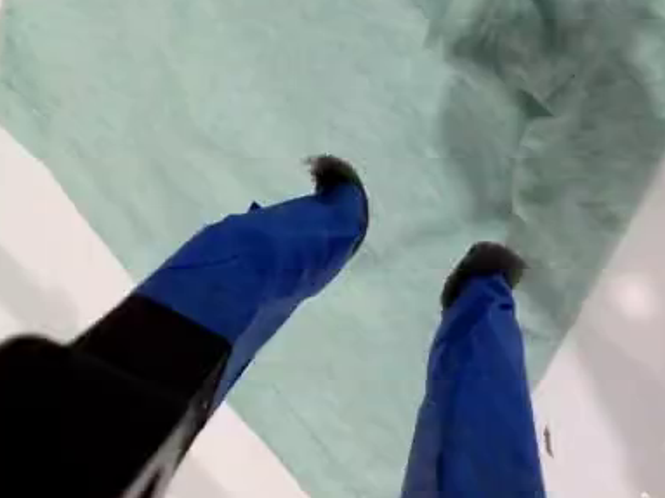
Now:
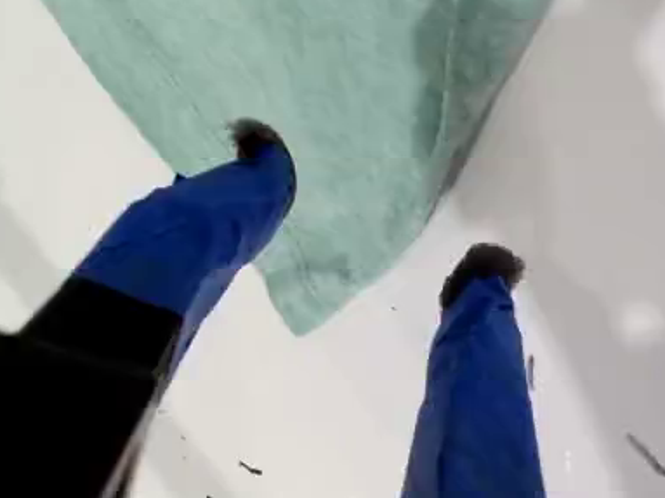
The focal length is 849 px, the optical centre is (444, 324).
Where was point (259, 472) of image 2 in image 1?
out of view
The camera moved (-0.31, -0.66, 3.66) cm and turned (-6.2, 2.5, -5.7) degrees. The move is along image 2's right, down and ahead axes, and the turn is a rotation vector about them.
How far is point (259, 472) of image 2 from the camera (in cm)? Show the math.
Same point in image 1: out of view, so can't triangulate
Depth ≈ 33.7 cm
